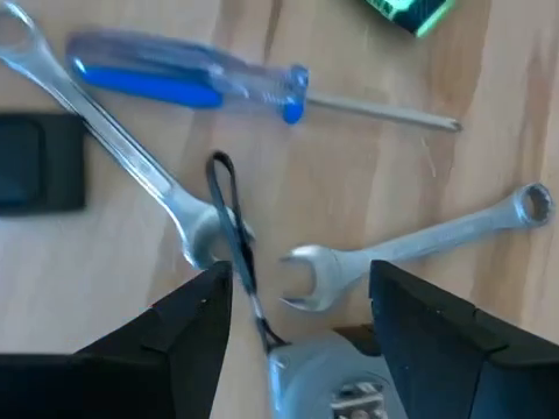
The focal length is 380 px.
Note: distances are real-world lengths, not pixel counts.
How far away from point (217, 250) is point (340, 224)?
0.057 metres

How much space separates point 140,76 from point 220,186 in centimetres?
5.3

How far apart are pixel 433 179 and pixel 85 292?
0.162 metres

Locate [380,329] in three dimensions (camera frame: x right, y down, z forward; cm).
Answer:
(2.6, 3.1, 9.7)

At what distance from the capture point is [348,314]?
16.9 cm

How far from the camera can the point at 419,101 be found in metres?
0.184

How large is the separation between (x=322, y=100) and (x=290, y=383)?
4.75 inches

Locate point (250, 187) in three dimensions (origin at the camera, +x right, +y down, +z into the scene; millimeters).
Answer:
(-13, -9, 164)

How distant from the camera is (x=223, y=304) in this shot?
8.8 centimetres

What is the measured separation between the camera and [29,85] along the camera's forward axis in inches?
5.87

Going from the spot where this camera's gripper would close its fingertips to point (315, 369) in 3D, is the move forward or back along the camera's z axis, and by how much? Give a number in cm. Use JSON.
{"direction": "forward", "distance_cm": 3.1}

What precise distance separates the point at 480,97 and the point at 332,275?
119 mm

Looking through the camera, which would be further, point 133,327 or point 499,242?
point 499,242

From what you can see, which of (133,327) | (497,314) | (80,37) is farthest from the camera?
(497,314)

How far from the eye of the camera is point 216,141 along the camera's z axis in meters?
0.163

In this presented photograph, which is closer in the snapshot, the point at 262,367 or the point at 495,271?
the point at 262,367

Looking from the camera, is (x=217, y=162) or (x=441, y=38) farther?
(x=441, y=38)

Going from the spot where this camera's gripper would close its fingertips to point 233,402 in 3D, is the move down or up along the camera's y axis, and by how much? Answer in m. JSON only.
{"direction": "down", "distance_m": 0.060}

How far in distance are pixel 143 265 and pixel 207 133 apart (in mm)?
62

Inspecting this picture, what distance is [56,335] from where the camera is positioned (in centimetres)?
14.4

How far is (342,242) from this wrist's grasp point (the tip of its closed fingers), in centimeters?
6.5

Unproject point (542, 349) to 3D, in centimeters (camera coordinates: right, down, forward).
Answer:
(4.2, 2.2, 6.0)

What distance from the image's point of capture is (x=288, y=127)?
0.557ft

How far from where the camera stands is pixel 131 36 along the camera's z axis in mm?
159

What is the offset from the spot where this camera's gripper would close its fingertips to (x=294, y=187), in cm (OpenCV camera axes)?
(-0.1, -3.0, 5.9)

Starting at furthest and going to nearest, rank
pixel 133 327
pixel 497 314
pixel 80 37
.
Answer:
pixel 497 314 → pixel 80 37 → pixel 133 327

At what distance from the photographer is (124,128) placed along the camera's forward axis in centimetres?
15.5
